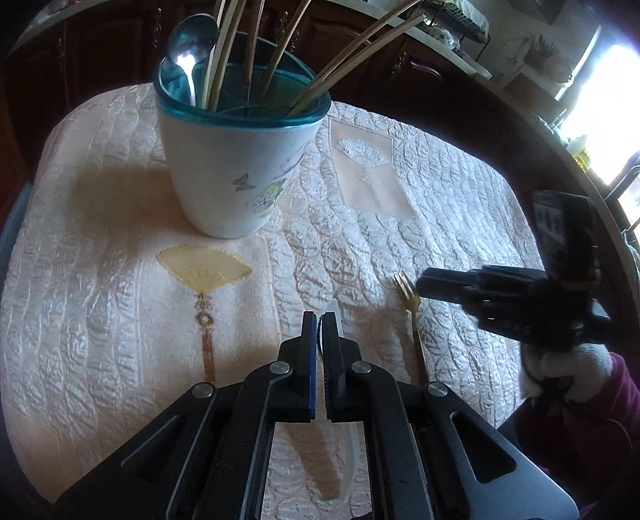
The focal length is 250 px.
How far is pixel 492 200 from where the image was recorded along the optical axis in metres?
0.399

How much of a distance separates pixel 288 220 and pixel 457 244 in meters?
0.234

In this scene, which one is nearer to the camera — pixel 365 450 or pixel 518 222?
pixel 365 450

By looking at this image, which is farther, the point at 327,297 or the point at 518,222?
the point at 518,222

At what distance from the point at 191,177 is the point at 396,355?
7.85 inches

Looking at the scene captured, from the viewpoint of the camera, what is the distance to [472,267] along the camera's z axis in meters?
0.287

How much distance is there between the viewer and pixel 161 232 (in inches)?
6.60

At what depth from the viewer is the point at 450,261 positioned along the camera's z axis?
273 millimetres

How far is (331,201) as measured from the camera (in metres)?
0.252

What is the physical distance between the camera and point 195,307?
15.3 centimetres

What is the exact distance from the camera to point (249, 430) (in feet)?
0.168

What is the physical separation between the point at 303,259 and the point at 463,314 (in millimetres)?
188

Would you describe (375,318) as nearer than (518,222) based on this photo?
Yes

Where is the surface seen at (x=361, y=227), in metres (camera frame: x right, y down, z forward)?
(0.046, -0.035, 0.248)

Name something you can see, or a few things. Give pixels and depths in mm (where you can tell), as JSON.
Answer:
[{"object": "gold fork", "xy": [407, 296], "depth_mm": 220}, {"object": "floral utensil pot", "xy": [236, 159], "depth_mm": 119}, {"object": "white ceramic spoon", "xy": [350, 460], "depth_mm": 129}, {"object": "quilted cream tablecloth", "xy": [440, 192], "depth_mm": 345}, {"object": "metal spoon", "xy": [187, 48]}]

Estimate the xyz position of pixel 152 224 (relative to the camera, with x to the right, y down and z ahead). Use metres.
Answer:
(-0.134, -0.031, 0.167)

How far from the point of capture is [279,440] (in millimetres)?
125

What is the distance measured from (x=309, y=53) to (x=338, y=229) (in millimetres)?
738
